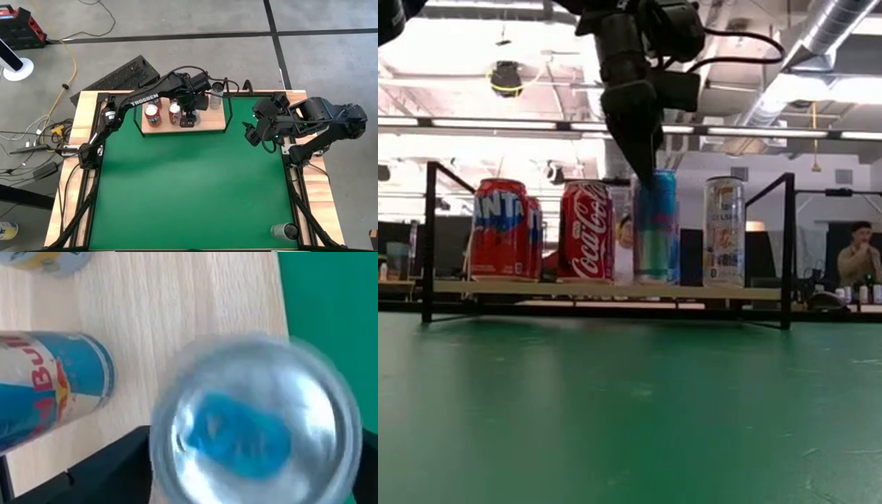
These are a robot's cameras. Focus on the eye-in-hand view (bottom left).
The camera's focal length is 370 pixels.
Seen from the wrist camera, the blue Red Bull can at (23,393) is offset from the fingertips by 0.09 m left.
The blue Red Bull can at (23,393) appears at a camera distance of 0.14 m.
